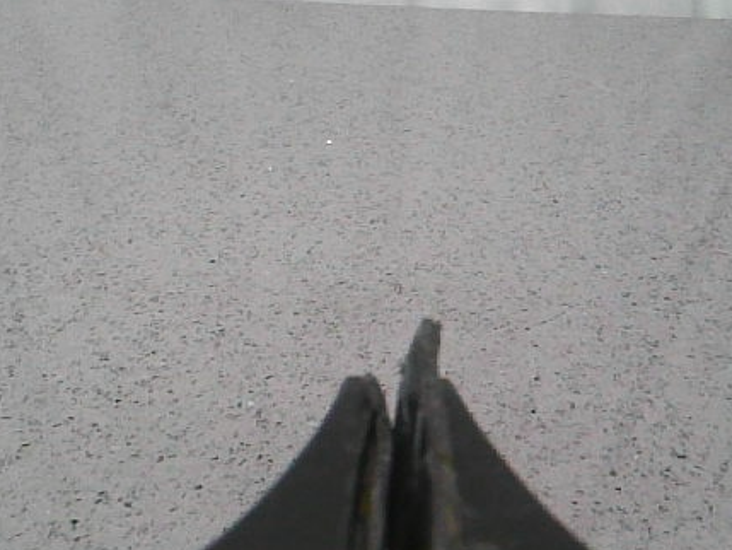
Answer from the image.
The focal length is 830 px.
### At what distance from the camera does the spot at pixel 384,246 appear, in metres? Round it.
0.44

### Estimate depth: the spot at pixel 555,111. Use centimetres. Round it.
58

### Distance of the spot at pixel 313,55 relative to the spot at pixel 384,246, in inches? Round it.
11

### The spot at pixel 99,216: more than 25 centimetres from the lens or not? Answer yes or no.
yes

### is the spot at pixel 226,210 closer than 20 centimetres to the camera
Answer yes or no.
no

